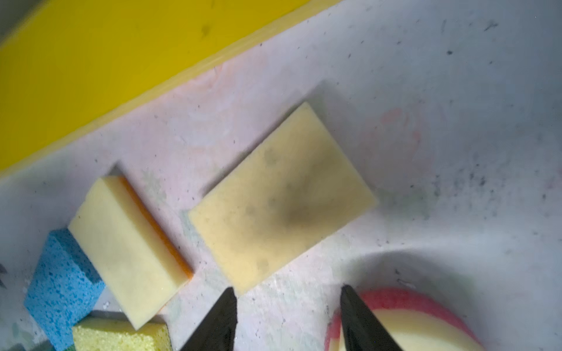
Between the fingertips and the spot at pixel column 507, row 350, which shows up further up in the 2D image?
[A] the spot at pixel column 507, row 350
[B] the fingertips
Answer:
[B] the fingertips
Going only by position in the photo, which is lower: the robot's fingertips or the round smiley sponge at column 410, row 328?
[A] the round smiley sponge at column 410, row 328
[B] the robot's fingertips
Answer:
[A] the round smiley sponge at column 410, row 328
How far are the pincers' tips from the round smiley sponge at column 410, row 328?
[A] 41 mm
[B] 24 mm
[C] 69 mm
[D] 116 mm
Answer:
[C] 69 mm
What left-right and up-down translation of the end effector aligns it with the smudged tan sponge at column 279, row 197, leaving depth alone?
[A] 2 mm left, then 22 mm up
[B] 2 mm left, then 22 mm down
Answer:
[A] 2 mm left, then 22 mm up
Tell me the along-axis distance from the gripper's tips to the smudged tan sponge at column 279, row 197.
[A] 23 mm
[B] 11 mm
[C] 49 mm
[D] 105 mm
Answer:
[C] 49 mm
